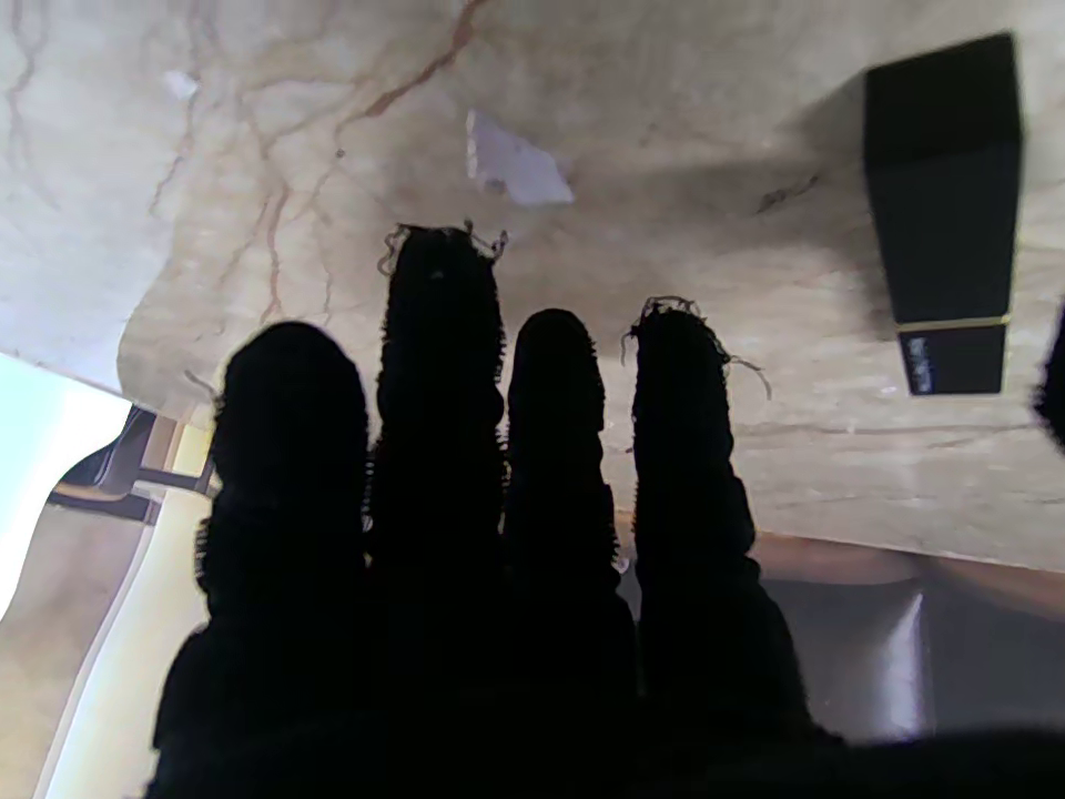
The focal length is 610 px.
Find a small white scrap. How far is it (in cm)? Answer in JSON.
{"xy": [514, 165], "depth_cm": 12.6}
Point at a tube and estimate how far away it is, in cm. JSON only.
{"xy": [941, 211], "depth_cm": 9.7}
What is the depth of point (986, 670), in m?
0.386
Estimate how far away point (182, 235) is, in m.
0.187
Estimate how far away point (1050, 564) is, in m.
0.365
